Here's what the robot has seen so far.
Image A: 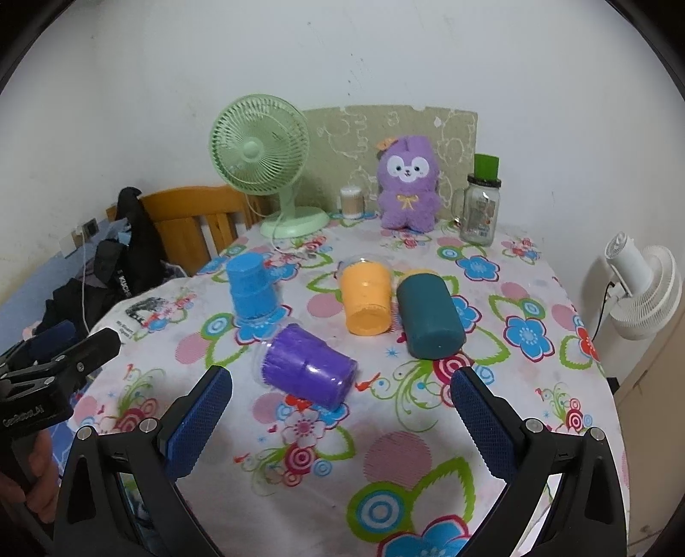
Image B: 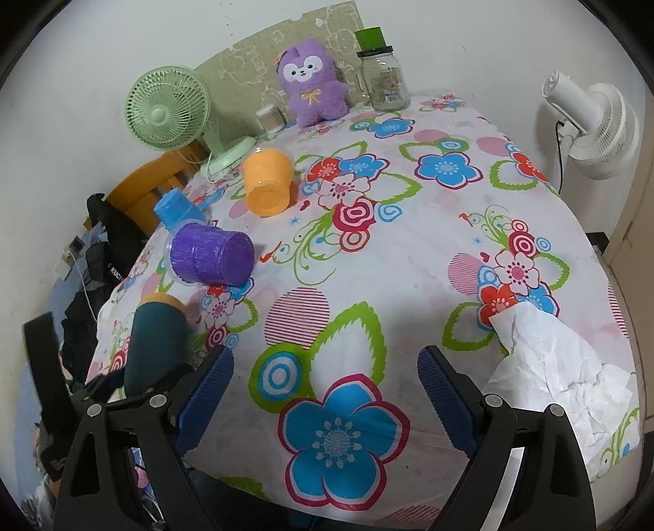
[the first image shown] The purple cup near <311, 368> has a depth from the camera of 0.218 meters.
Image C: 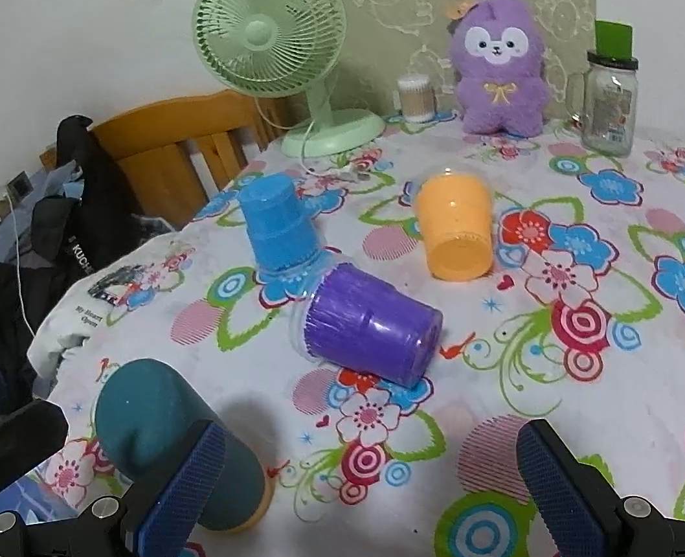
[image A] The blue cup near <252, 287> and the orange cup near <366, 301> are 0.152 meters apart.
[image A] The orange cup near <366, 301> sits 0.296 meters from the camera.
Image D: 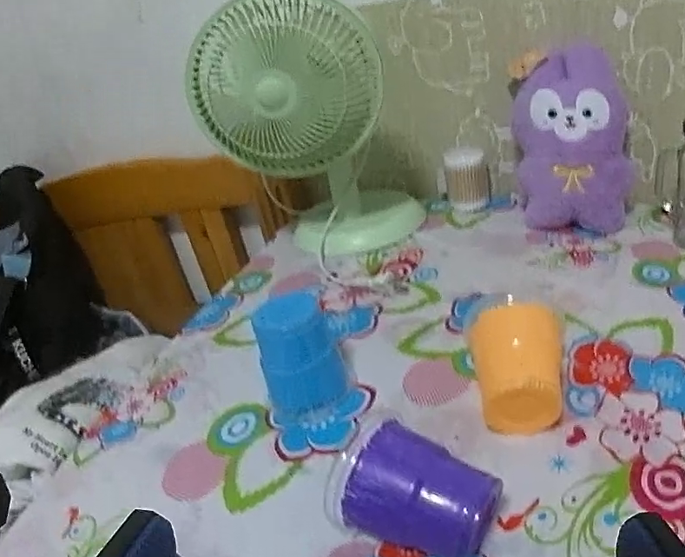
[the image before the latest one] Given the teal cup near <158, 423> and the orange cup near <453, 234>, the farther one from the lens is the orange cup.
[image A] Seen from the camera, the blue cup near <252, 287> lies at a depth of 0.334 meters.
